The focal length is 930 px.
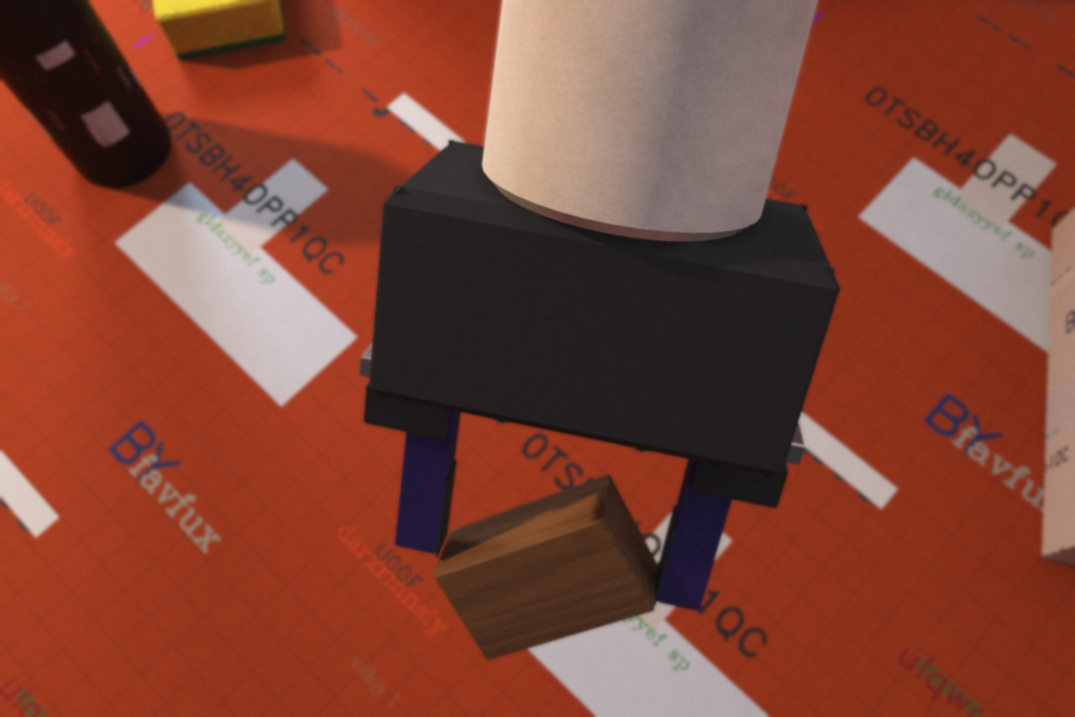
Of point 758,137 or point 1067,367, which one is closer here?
point 758,137

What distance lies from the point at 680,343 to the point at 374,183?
0.396 m

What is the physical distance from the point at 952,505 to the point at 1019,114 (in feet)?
0.846

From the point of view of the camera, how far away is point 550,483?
490 mm

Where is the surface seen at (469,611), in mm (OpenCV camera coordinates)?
(-19, 72, 262)

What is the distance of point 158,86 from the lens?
592mm

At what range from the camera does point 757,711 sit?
0.446 meters

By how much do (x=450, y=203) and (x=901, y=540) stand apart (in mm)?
367

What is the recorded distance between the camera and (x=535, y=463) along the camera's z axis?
494 millimetres

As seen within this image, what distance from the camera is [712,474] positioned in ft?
0.774

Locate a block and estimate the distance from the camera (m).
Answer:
(548,569), 0.252 m

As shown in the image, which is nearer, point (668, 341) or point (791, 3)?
point (791, 3)

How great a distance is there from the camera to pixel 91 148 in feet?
1.723

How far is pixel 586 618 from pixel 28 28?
1.280 ft

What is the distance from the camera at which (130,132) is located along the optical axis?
531 mm

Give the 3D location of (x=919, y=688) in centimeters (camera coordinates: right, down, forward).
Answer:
(18.4, 15.9, 44.9)

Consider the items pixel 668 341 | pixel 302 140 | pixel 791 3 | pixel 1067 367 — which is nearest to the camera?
pixel 791 3

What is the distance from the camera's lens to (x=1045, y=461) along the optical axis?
48.9cm
